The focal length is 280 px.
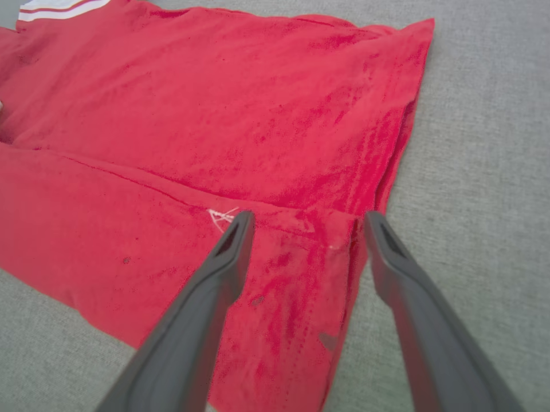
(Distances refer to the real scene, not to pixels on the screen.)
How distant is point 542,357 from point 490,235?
54mm

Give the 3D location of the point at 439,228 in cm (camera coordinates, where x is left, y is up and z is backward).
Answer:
(-8.0, -1.1, -12.8)

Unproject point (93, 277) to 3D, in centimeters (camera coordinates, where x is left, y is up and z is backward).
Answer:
(10.3, -4.1, -16.8)

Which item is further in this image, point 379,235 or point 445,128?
point 445,128

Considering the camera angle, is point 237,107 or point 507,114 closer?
point 507,114

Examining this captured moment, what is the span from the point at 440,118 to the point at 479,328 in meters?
0.112

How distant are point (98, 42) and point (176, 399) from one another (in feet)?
0.992

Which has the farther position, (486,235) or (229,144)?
(229,144)

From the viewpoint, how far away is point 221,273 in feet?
0.261

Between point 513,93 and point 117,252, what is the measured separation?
25.1cm

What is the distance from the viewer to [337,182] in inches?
5.91

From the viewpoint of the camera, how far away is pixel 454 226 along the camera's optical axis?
4.97 inches

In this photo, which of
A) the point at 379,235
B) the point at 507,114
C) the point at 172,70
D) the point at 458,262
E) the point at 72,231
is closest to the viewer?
the point at 379,235

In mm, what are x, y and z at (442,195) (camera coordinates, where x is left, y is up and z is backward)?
(-85, 5, -133)

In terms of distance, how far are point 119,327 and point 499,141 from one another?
0.227 metres

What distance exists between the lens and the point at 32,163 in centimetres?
20.8

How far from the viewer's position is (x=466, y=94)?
15.4cm

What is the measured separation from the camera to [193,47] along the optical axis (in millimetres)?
224

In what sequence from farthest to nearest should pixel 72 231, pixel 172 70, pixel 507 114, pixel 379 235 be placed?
pixel 172 70 → pixel 72 231 → pixel 507 114 → pixel 379 235

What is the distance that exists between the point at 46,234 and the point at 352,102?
0.686 ft

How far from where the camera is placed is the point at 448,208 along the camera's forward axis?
0.130 m

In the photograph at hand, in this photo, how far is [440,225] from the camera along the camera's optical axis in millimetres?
128

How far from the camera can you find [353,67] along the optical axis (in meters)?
0.175
